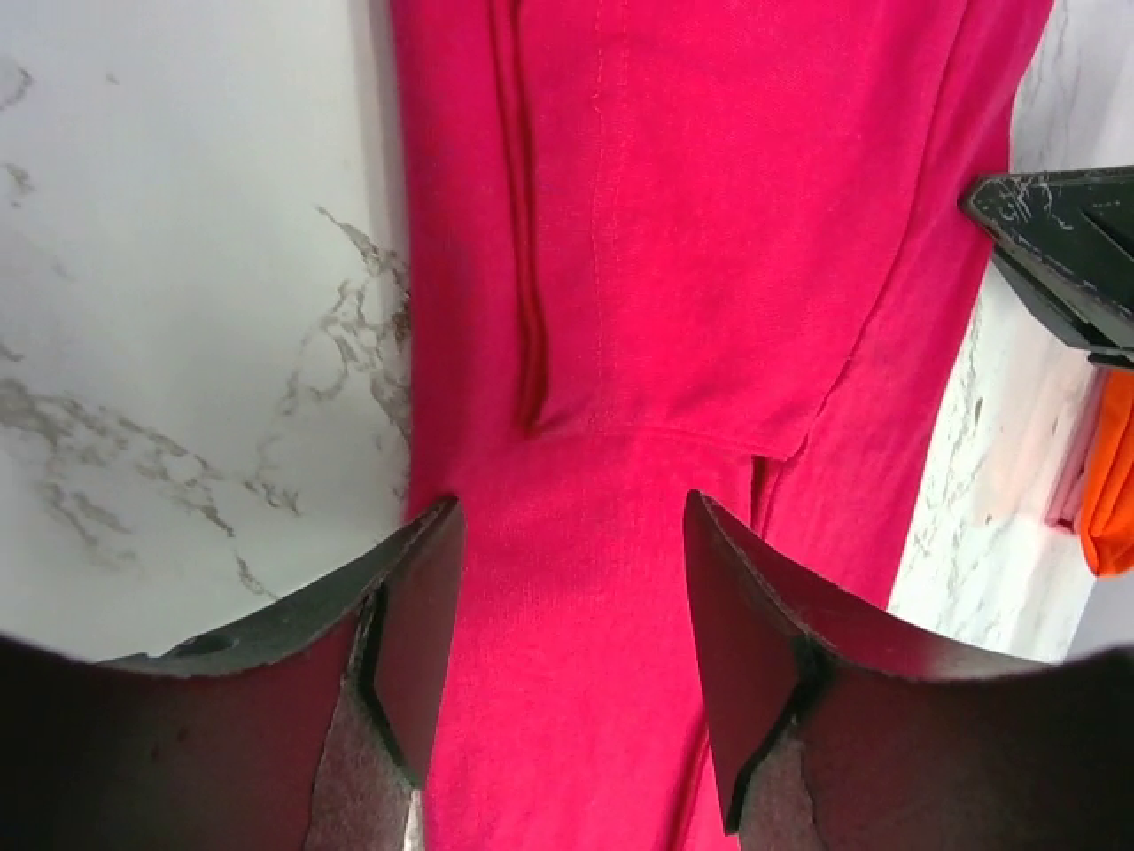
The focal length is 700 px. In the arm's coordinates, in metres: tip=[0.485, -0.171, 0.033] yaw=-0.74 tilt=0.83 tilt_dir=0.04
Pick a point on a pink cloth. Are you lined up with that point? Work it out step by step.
Pink cloth: at (699, 261)
Spot straight below the gripper: (532, 493)
Offset right in the picture ≈ 0.045 m
Offset up in the picture ≈ 0.050 m
Picture right, in the arm's axes = (cos(yaw), sin(yaw)) = (cos(-0.74), sin(-0.74)) = (0.738, -0.674)
Picture up, in the arm's axes = (-sin(yaw), cos(yaw)) = (0.674, 0.738)
Move = offset right × picture right + offset up × picture up = 0.045 × (0.738, -0.674) + 0.050 × (0.674, 0.738) = (0.067, 0.007) m
Goal = tip + move = (0.485, -0.171) + (0.067, 0.007) = (0.552, -0.164) m
Length of the move = √(0.067² + 0.007²) = 0.067 m
Lined up (within 0.02 m)? 0.067 ≥ 0.02, so no
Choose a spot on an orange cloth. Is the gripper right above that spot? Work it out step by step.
Orange cloth: at (1108, 500)
Spot straight below the gripper: (532, 493)
Offset right in the picture ≈ 0.430 m
Offset up in the picture ≈ -0.124 m
Picture right, in the arm's axes = (cos(yaw), sin(yaw)) = (cos(-0.74), sin(-0.74)) = (0.738, -0.674)
Picture up, in the arm's axes = (-sin(yaw), cos(yaw)) = (0.674, 0.738)
Move = offset right × picture right + offset up × picture up = 0.430 × (0.738, -0.674) + (-0.124) × (0.674, 0.738) = (0.234, -0.381) m
Goal = tip + move = (0.485, -0.171) + (0.234, -0.381) = (0.719, -0.552) m
Length of the move = √(0.234² + (-0.381)²) = 0.447 m
Lined up (within 0.02 m)? 0.447 ≥ 0.02, so no
